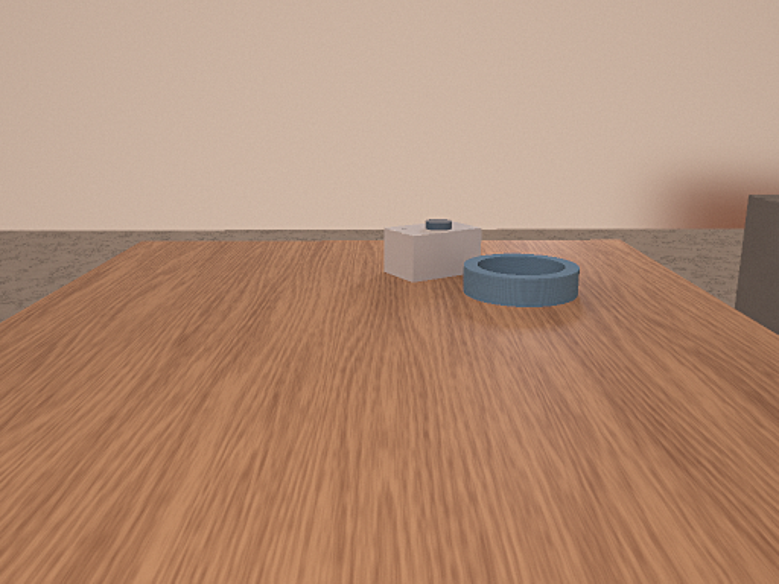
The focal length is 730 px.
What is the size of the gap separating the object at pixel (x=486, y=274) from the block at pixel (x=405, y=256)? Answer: 0.028 metres.
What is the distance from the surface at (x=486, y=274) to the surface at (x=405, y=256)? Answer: 0.103 metres.
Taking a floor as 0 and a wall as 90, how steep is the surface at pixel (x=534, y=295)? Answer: 90 degrees.
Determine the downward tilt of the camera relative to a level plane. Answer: 15 degrees.
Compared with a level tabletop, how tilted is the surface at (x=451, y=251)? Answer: 90 degrees.
